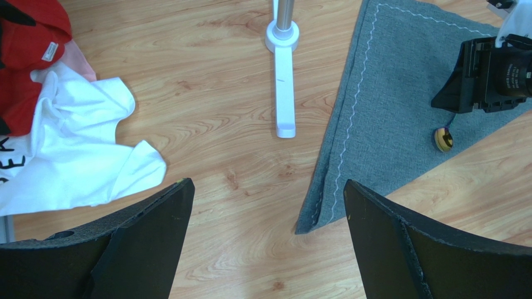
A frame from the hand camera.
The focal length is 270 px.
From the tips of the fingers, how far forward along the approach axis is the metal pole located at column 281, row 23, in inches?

13.7 in.

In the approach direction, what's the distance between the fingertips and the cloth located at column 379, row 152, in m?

0.205 m.

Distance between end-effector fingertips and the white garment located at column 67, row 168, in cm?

38.4 cm.

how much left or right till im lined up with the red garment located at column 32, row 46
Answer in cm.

32.1 cm to the left.

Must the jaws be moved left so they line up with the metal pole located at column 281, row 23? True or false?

False.

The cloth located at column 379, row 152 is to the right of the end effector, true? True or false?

True.

